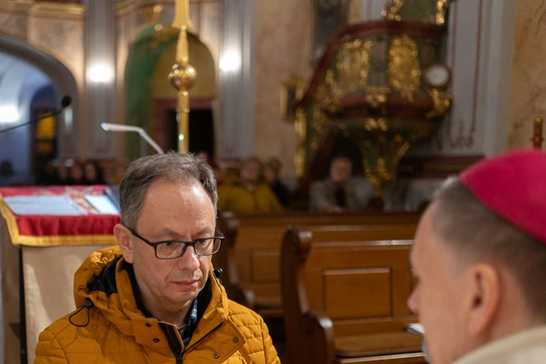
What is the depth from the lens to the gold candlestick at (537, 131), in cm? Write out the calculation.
Edge pixels: (537, 117), (537, 149)
True size across the line of sight ≈ 24.7 cm
Apparent size = 149 − 117 = 32 px
Focal length ≈ 750 px
Distance from the camera = focal length × true size / apparent size = 750 × 24.7 / 32 = 578.9 cm
